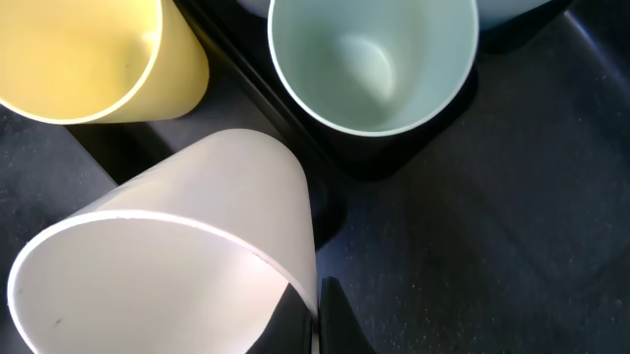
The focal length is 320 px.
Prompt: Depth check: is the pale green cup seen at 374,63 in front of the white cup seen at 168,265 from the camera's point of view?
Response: no

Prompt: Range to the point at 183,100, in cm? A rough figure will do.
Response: ~16 cm

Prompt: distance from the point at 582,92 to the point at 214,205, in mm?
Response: ~222 mm

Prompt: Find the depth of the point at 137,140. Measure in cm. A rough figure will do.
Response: ~19 cm

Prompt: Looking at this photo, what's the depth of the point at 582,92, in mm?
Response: ~188 mm

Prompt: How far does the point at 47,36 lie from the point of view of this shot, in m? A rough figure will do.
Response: ~0.14 m

